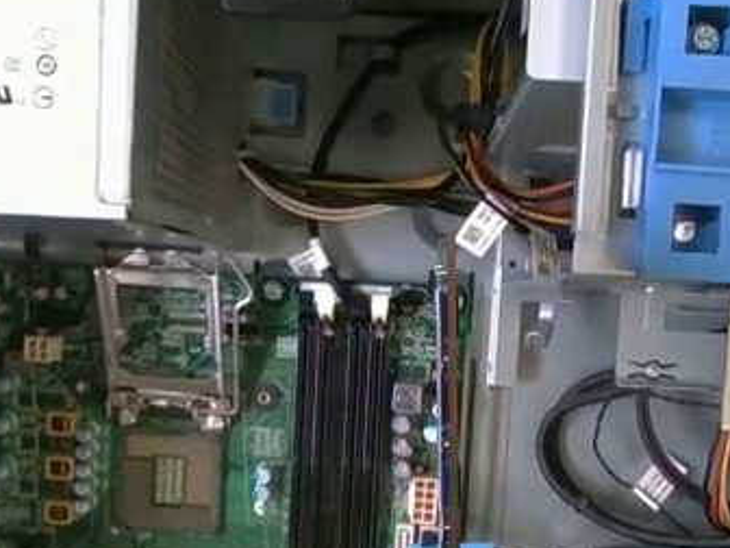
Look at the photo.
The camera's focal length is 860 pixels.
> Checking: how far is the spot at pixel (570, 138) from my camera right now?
Estimated at 26.6 centimetres.
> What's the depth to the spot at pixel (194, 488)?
34.5 centimetres or so.
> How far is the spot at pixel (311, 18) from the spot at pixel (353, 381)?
~16.5 centimetres
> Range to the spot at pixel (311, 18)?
Maybe 21.0 centimetres.
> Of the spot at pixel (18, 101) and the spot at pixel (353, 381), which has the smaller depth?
Pretty sure it's the spot at pixel (18, 101).
